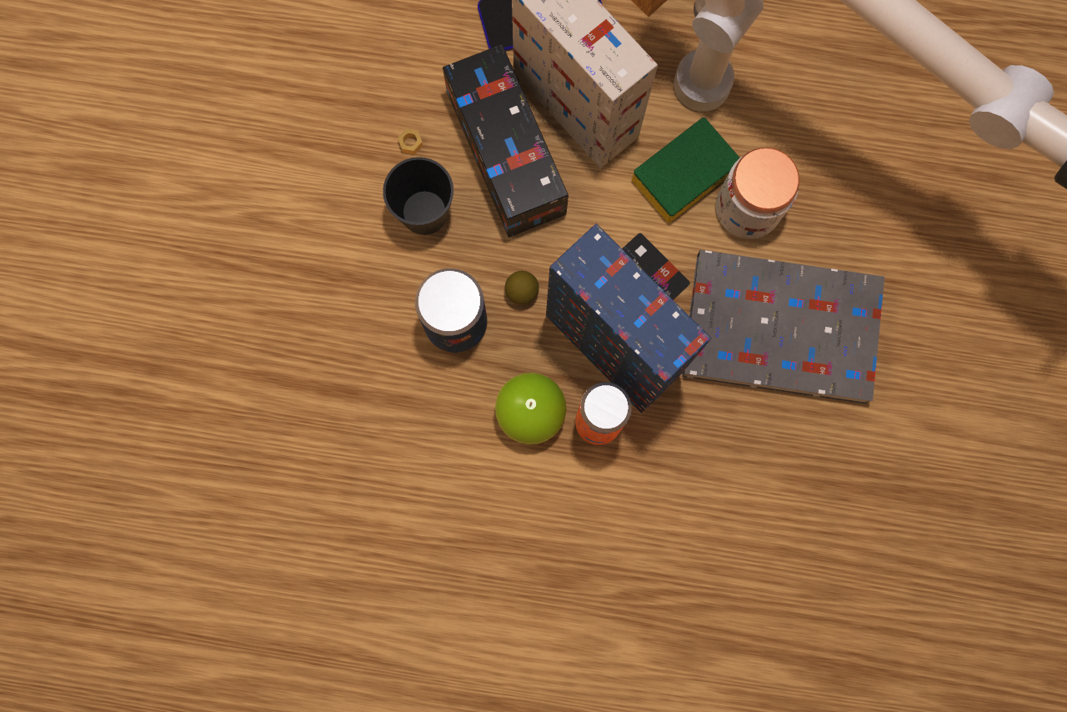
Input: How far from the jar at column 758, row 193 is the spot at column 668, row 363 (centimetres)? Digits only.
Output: 27
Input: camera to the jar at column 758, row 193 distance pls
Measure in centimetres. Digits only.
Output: 122
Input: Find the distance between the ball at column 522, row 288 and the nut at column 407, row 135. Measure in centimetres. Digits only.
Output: 24
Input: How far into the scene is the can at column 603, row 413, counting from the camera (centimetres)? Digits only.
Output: 115
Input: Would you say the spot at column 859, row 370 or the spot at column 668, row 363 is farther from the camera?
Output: spot at column 859, row 370
